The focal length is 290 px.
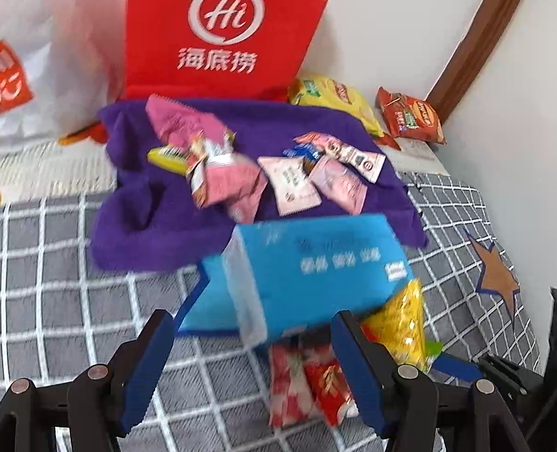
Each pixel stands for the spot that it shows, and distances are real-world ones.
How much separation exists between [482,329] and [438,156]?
527 millimetres

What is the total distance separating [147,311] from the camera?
0.20 metres

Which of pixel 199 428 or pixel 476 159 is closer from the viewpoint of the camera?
pixel 199 428

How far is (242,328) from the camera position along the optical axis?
0.703 ft

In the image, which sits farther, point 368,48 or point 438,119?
point 438,119

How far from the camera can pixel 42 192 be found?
224 millimetres

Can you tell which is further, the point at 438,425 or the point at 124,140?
the point at 124,140

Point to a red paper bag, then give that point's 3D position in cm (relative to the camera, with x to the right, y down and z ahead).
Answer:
(229,19), at (-5.0, -23.8, 26.3)

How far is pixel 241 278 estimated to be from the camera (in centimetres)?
20.7

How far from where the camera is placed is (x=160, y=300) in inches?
8.34

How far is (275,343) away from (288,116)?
12.18 inches

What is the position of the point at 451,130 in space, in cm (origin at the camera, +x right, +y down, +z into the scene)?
(45.9, -25.2, 62.6)

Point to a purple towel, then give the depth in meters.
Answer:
[145,215], 0.235 meters

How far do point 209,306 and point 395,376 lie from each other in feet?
0.58

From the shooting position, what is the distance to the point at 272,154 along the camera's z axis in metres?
0.36

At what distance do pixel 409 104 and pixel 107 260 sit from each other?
25.28 inches

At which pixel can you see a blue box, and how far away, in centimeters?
(303, 271), 20.3 centimeters

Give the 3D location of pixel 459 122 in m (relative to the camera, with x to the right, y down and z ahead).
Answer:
(0.471, -0.270, 0.600)

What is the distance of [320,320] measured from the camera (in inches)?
7.53

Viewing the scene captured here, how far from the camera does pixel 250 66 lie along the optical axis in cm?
32.5
